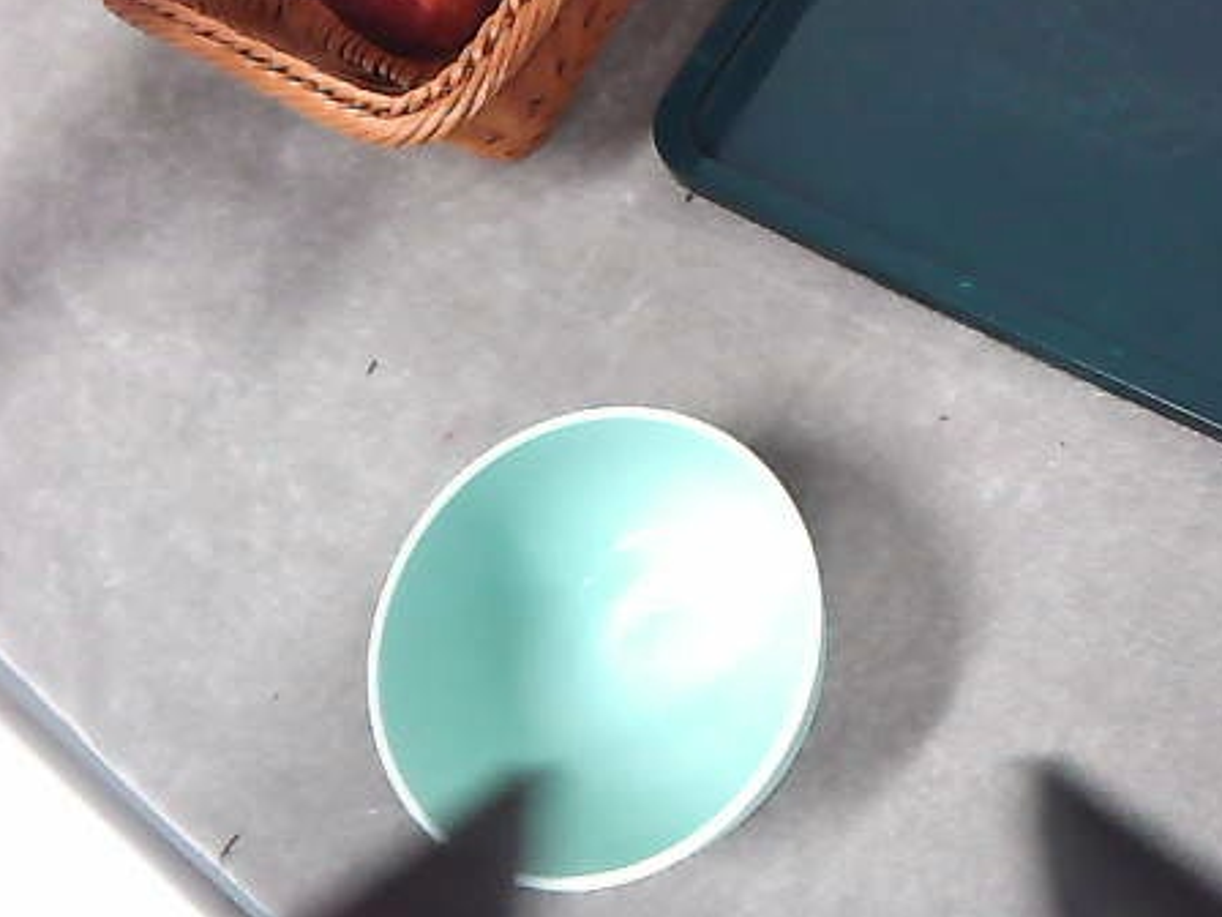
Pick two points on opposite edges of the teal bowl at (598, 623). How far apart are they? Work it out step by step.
True size ≈ 12.2 cm
Edges: (595, 410), (595, 888)
Size in pixels = 888 - 410 = 478 px
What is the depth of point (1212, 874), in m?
0.293
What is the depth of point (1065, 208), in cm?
35.9
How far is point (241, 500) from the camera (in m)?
0.418
